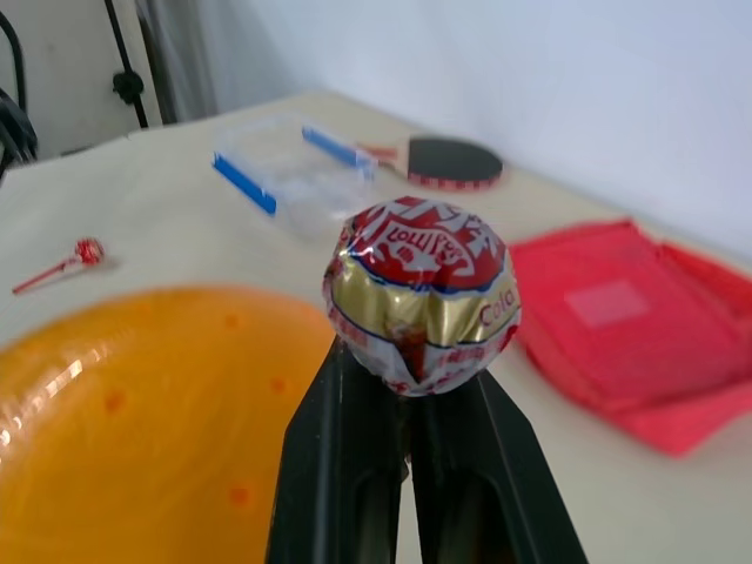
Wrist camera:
### Confirm or deny: the lollipop is wider than 70 mm.
no

